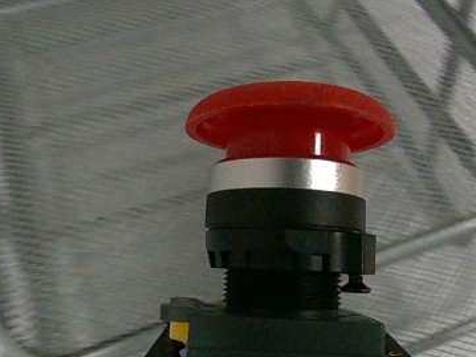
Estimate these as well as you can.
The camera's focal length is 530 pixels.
Question: Tell me how wide the button at pixel (287,130) is.
Answer: 0.5 inches

Question: What's the biggest dimension of the button at pixel (287,130)?
Answer: 1.4 inches

Question: What distance is the button at pixel (287,130) from the camera at?
Answer: 3.3 inches

